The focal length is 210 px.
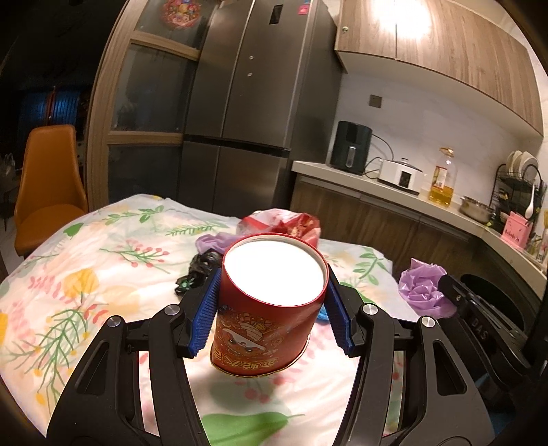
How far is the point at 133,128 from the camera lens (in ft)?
2.976

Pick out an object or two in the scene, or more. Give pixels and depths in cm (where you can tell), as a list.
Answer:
- red round canister (263, 325): 8.4 cm
- orange chair (47, 185)
- floral tablecloth (85, 274)

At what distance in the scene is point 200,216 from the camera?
518 millimetres

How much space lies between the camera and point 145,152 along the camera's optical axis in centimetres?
102.9

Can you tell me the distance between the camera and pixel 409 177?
2.997ft

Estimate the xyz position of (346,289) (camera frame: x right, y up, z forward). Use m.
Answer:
(0.036, -0.033, 0.091)

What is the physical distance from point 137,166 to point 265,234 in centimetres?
123.3

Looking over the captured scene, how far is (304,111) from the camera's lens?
2.953ft

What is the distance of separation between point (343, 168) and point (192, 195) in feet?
2.956

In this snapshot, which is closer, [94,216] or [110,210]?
[94,216]

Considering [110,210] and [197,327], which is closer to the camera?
[197,327]

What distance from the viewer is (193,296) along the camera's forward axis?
83 millimetres

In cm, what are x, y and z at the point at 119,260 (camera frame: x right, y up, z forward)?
(-24.1, -6.6, 26.1)

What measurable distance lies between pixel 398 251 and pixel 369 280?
549mm

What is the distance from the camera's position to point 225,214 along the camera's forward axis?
1.088 meters

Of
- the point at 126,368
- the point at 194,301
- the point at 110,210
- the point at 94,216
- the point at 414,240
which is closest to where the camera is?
the point at 126,368

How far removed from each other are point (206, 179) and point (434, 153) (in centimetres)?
147.4

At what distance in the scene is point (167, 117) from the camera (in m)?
1.101
